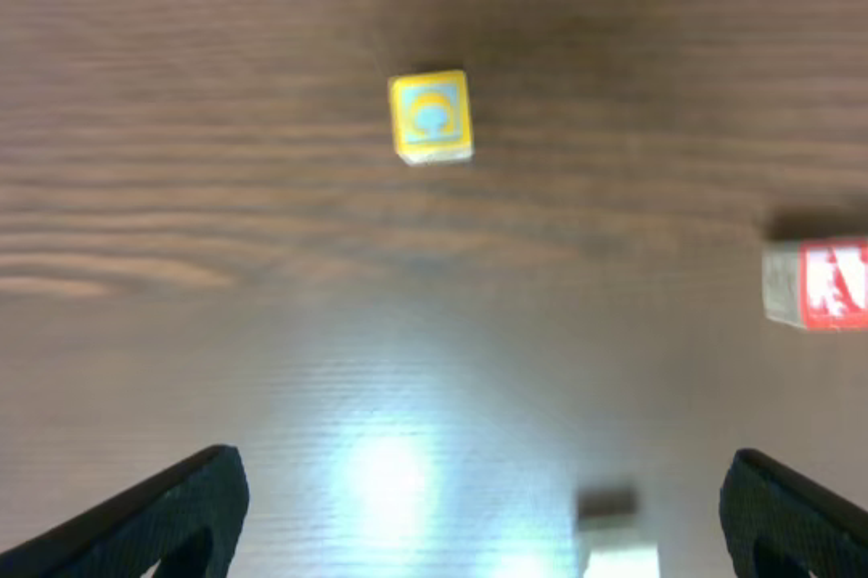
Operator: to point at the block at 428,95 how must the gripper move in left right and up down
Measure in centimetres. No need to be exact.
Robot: 2 to the left; 5 up
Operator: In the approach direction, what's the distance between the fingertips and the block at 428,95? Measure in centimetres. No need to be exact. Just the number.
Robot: 15
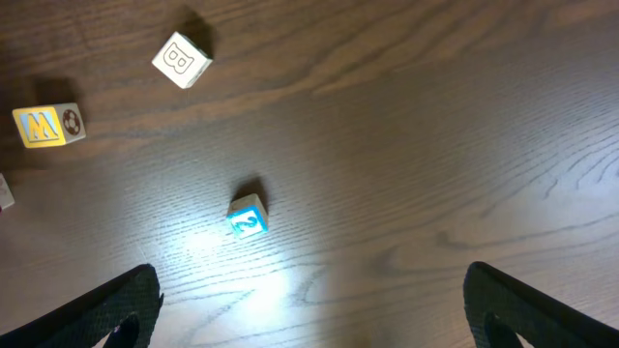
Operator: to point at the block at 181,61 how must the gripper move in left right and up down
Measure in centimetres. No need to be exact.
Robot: 10 to the left; 5 up
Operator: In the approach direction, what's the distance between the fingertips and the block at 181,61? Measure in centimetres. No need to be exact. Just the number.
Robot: 18
